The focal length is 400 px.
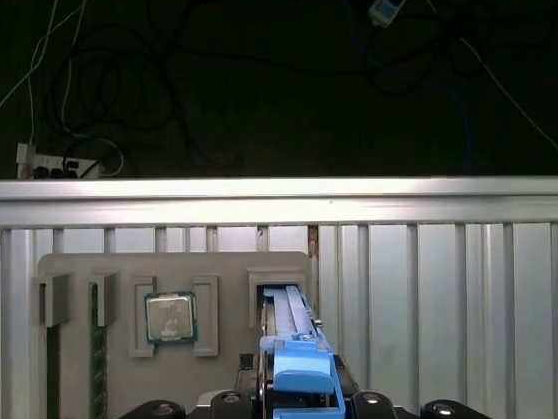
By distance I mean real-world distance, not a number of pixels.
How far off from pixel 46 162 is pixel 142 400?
3.372 feet

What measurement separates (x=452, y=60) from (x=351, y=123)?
1.190 feet

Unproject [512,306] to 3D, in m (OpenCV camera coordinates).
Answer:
(0.191, 0.079, 0.322)

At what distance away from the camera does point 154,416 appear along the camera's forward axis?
3.97 inches

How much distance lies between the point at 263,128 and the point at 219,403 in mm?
1087

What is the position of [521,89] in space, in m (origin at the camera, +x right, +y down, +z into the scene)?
(0.733, -0.363, 1.206)

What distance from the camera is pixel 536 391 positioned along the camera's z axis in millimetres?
321

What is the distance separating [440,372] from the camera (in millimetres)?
317

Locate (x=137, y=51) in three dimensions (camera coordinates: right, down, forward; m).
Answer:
(-0.412, -0.460, 1.144)

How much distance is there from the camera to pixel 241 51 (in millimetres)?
1155

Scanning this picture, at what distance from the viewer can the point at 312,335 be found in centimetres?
15.8

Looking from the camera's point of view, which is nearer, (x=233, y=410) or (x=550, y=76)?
(x=233, y=410)

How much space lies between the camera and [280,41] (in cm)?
116.1

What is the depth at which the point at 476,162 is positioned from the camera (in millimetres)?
1189

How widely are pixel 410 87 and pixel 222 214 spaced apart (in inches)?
40.96

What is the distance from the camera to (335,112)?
1167mm

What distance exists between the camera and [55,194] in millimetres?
303

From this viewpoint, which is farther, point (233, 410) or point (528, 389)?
point (528, 389)

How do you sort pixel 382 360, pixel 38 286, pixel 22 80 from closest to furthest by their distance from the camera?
pixel 38 286
pixel 382 360
pixel 22 80

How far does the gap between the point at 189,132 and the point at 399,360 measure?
3.166 feet

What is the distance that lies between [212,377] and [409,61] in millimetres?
1140

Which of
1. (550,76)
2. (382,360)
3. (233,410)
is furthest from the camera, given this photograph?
(550,76)

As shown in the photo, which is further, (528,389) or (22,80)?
(22,80)
